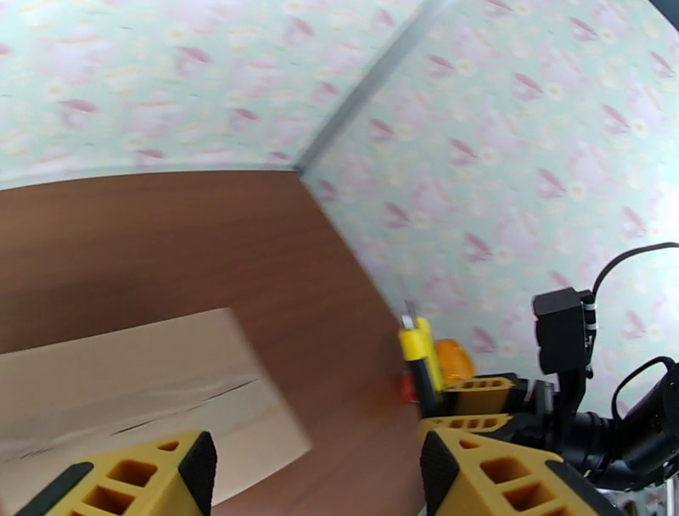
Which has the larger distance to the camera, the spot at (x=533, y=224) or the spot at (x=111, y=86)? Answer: The spot at (x=533, y=224)
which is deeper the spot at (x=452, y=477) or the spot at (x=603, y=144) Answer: The spot at (x=603, y=144)
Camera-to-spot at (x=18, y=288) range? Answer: Approx. 0.302 meters
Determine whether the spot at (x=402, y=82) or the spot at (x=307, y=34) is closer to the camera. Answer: The spot at (x=307, y=34)
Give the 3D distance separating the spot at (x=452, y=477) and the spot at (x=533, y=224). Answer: Approx. 0.641 meters
